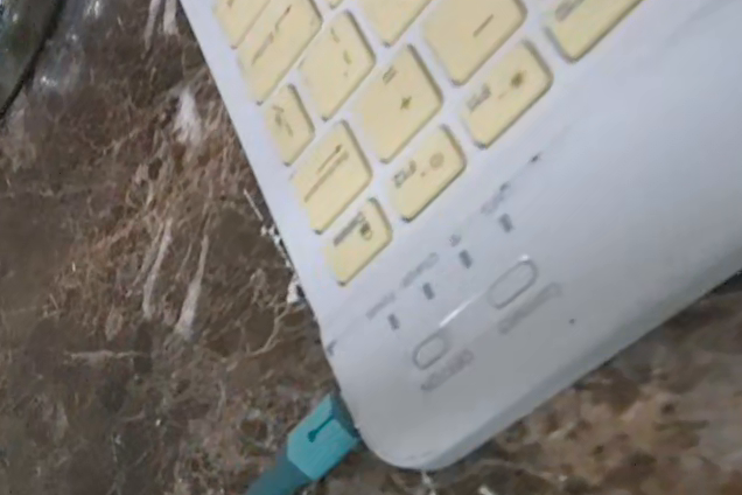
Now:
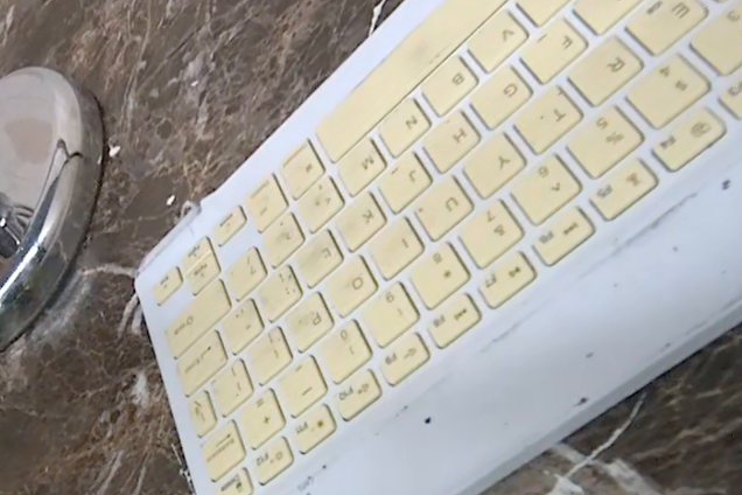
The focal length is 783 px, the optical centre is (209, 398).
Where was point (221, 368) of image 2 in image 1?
[311, 38]
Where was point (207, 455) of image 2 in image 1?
[303, 193]
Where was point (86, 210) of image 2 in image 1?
out of view
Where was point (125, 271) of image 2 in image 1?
out of view
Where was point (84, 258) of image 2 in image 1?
out of view
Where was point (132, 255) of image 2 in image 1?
out of view
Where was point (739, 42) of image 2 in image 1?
out of view
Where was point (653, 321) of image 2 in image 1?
out of view
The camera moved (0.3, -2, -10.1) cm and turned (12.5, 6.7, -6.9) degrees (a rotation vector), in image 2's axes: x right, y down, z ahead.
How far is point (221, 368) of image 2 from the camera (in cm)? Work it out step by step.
Same point in image 1: (311, 38)
Lens distortion: small, but non-square pixels can throw off triangulation
Depth by eye ≈ 27.1 cm
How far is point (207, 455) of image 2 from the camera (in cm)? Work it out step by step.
Same point in image 1: (303, 193)
Lens distortion: small, but non-square pixels can throw off triangulation
Depth by eye ≈ 26.2 cm
